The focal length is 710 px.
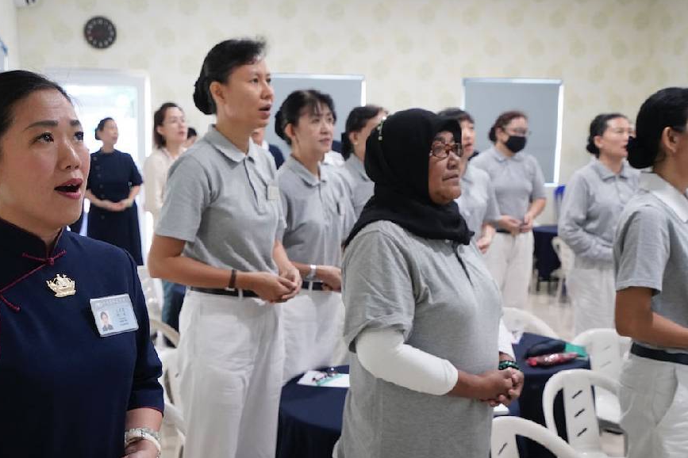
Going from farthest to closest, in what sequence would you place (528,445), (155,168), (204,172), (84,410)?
(155,168), (528,445), (204,172), (84,410)

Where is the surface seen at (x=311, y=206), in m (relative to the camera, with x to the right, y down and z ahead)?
(-0.14, -0.09, 2.95)

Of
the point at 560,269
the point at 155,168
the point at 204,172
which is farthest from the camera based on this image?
the point at 560,269

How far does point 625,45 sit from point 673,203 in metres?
7.24

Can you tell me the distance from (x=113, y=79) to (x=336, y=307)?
5454mm

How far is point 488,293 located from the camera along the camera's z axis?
1682 millimetres

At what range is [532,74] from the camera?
838 cm

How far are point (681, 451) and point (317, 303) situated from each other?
54.3 inches

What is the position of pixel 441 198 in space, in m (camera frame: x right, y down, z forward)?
(0.22, -0.07, 1.66)

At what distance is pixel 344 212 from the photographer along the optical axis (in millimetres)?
3236

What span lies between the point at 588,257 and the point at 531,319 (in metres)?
1.05

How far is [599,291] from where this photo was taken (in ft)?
14.1

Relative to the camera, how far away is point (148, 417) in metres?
1.18

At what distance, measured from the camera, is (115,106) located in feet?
24.7

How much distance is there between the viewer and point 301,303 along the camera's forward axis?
2.79 metres

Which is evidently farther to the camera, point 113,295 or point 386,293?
point 386,293

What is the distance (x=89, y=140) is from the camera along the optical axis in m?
1.20

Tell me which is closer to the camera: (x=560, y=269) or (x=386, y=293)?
(x=386, y=293)

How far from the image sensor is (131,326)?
1.09 metres

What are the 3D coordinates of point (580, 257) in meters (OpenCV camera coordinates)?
(1.43, 0.18, 4.40)

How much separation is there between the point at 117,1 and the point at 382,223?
6.61 m

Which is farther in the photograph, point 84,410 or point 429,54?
point 429,54

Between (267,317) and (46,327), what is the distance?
1292mm
